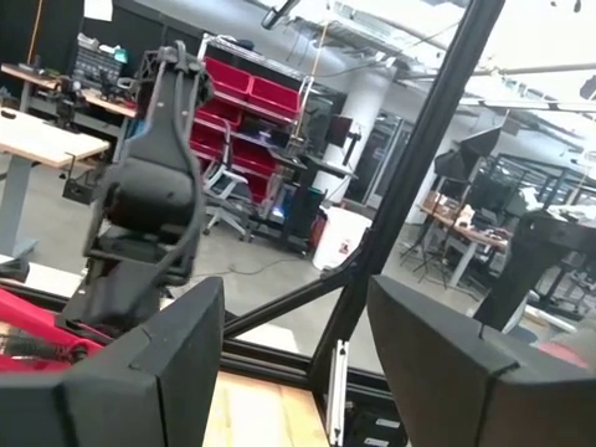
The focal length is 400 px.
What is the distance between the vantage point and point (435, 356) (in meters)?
0.075

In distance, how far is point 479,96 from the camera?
503.8cm

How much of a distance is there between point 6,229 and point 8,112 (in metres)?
0.613

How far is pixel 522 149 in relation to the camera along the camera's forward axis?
5.036m

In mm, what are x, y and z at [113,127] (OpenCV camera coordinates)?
(-1733, -904, 3633)

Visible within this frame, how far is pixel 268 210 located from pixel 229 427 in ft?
11.654

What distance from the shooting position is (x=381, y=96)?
4.913 metres

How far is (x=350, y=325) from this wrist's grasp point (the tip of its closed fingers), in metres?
0.577

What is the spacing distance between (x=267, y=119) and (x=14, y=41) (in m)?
2.601

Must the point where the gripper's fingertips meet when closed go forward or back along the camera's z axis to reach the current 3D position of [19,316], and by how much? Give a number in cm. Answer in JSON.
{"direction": "forward", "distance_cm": 8.3}

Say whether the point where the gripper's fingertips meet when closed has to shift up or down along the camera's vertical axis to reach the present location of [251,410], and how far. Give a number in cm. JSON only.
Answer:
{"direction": "down", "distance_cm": 25.6}

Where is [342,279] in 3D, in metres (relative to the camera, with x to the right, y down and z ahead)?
(0.067, 0.089, 0.637)

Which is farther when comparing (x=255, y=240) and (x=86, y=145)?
(x=255, y=240)

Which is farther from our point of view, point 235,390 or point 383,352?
point 235,390

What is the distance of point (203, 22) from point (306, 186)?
88.02 inches

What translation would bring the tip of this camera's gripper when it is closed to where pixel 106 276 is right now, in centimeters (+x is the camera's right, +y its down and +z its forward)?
(-13.9, 1.8, 16.8)

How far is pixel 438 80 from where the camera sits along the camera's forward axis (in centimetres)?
58.1

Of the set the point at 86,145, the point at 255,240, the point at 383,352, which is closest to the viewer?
the point at 383,352

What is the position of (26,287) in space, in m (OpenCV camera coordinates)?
(-0.437, 0.103, 0.606)

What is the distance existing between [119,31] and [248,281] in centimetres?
301.7

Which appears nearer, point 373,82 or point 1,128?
point 1,128

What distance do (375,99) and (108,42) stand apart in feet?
10.015

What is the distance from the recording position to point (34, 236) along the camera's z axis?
7.882 feet

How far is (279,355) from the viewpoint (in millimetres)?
710

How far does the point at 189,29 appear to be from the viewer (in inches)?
166.32

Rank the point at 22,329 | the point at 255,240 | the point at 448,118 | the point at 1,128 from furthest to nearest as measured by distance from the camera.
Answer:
1. the point at 255,240
2. the point at 1,128
3. the point at 448,118
4. the point at 22,329

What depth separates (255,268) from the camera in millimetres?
3394
